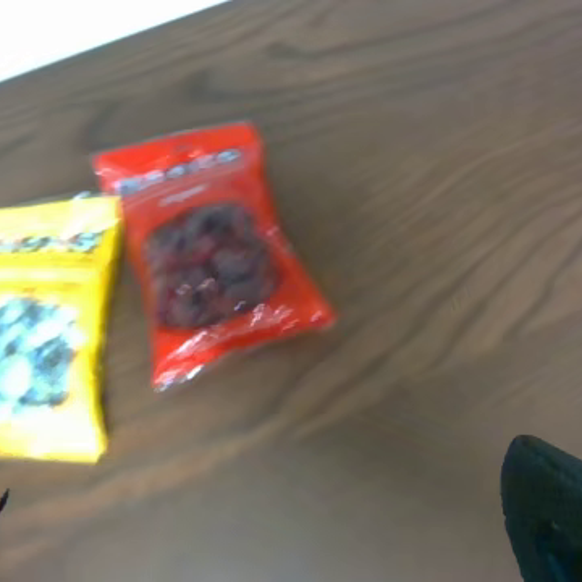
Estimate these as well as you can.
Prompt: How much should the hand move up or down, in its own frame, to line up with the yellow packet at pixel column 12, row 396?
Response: Down 11.1 centimetres.

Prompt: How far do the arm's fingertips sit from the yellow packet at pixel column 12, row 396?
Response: 24.5 centimetres.

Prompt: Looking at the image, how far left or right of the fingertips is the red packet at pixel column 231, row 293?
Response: Left 0.6 centimetres.

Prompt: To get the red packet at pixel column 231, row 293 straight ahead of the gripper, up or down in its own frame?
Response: Down.

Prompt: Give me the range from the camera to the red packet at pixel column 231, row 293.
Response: 31.4 centimetres.

